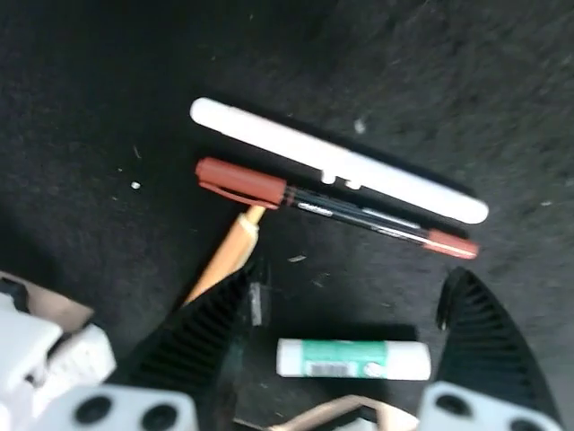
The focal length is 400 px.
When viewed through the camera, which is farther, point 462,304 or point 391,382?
point 391,382

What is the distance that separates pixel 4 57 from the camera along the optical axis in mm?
178

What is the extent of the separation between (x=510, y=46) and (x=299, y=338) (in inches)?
7.21

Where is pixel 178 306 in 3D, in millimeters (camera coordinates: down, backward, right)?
(51, -229, -67)

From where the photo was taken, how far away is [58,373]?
0.210 m

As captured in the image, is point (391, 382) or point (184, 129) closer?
point (184, 129)

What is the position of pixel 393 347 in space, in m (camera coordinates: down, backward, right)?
(0.074, -0.229, 0.054)

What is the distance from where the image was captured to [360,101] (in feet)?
0.607

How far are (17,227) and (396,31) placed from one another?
0.685 ft

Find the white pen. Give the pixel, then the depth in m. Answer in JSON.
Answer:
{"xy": [341, 162], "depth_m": 0.187}

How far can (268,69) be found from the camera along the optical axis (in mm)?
180

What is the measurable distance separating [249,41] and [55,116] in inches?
3.82

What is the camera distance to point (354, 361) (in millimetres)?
225

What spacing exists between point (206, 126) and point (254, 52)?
1.53 inches

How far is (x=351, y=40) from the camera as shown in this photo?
6.92 inches

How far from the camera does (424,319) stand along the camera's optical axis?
0.232m

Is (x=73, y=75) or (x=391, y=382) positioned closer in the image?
(x=73, y=75)

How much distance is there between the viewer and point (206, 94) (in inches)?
7.26
